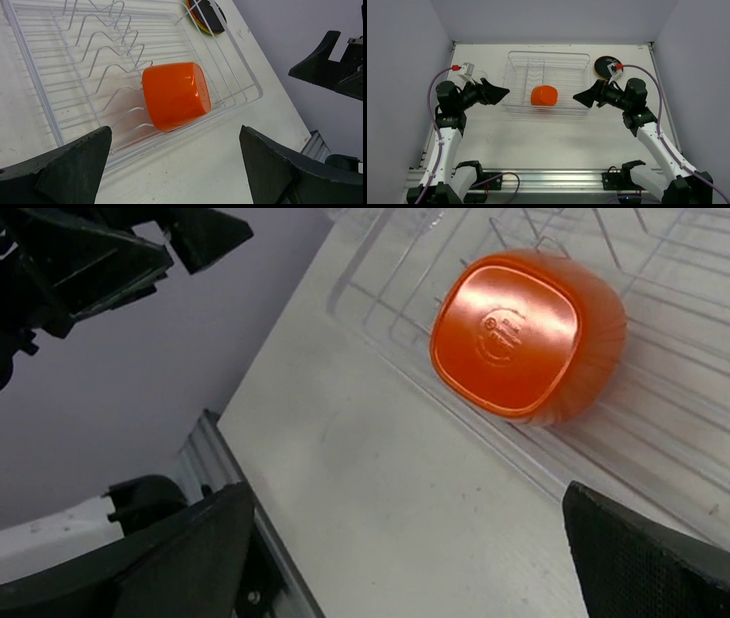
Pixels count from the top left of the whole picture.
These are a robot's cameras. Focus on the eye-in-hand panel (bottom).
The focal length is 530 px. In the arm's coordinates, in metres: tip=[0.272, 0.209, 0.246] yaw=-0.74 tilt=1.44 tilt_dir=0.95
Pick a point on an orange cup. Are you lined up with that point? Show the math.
Orange cup: at (509, 336)
Spot straight below the gripper: (684, 593)
Offset right in the picture ≈ -0.023 m
Offset up in the picture ≈ 0.123 m
Picture right, in the arm's axes = (cos(yaw), sin(yaw)) = (cos(-0.74), sin(-0.74)) = (0.738, -0.674)
Picture up, in the arm's axes = (-sin(yaw), cos(yaw)) = (0.674, 0.738)
Move = offset right × picture right + offset up × picture up = -0.023 × (0.738, -0.674) + 0.123 × (0.674, 0.738) = (0.066, 0.106) m
Target = tip + move = (0.272, 0.209) + (0.066, 0.106) = (0.338, 0.315) m
Length of the move = √(0.066² + 0.106²) = 0.125 m
Lined up (within 0.02 m)? 0.125 ≥ 0.02, so no
